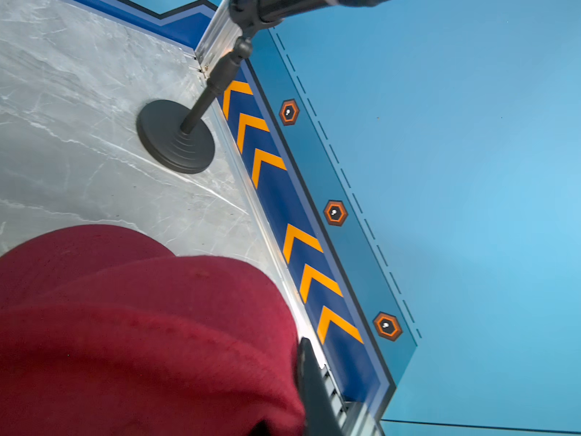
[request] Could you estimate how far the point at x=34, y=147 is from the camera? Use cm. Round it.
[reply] 25
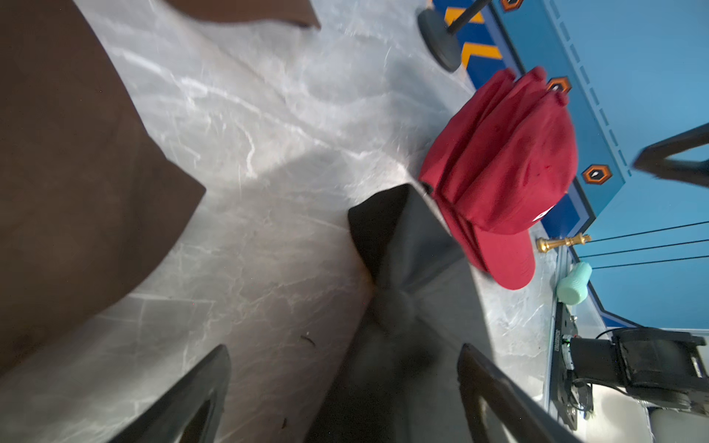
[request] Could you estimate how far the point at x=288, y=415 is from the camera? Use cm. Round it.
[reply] 15
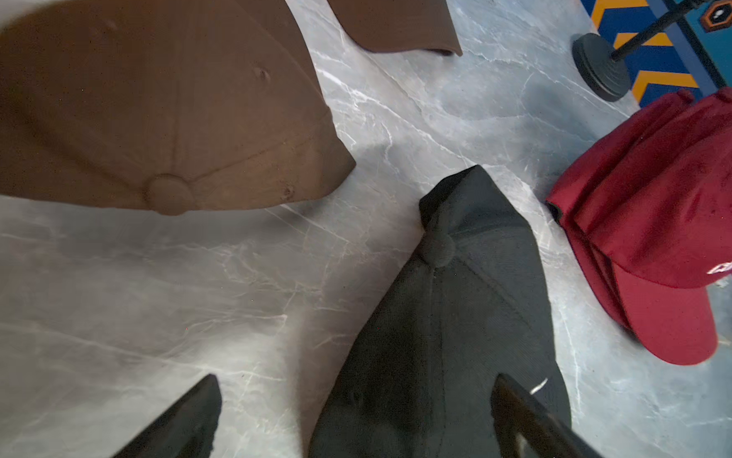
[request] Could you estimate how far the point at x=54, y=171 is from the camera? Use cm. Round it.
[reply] 10
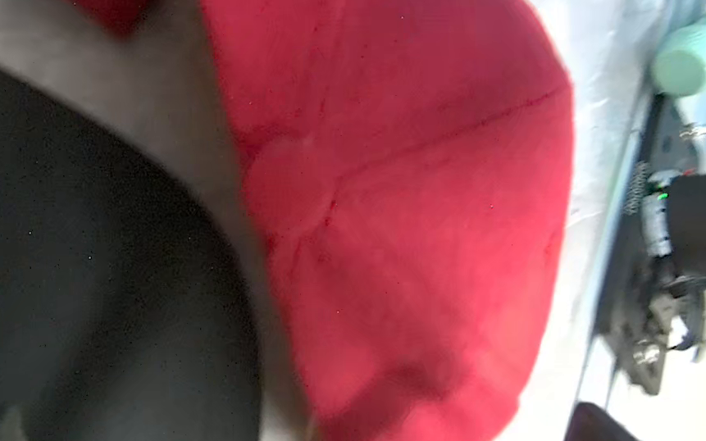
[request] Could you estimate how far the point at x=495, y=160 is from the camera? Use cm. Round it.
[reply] 12
